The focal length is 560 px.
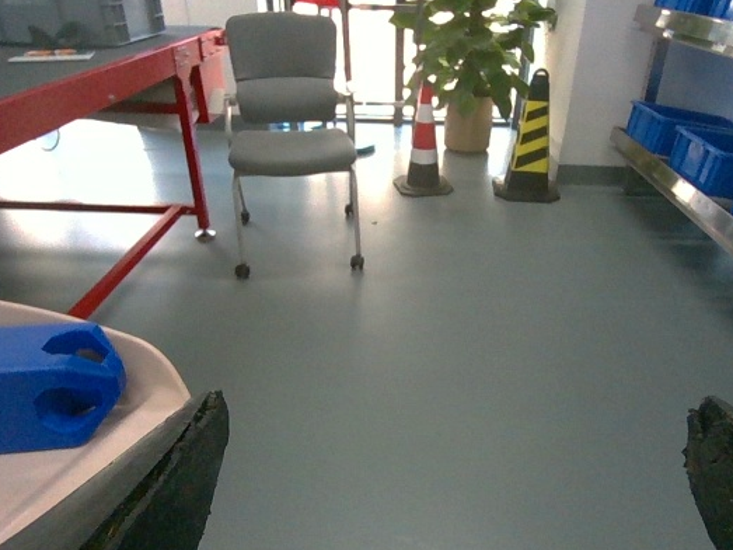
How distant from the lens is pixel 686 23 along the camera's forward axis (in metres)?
2.156

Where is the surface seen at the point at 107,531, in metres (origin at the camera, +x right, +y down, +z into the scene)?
(-0.031, 0.031, 0.068)

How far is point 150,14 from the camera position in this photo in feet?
7.339

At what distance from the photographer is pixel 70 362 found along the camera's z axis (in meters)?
0.263

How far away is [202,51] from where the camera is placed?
94.44 inches

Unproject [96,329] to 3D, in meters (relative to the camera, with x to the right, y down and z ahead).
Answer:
(-0.137, 0.028, 0.291)

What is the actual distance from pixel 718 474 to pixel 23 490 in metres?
0.272

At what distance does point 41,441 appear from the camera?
0.877 feet

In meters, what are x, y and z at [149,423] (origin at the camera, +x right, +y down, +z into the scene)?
(-0.107, 0.073, 0.280)

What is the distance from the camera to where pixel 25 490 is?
251mm

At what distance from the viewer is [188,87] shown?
7.430 ft

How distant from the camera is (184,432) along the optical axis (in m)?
0.085

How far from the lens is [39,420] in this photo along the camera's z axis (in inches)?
10.36

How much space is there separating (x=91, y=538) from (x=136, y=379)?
0.247 metres
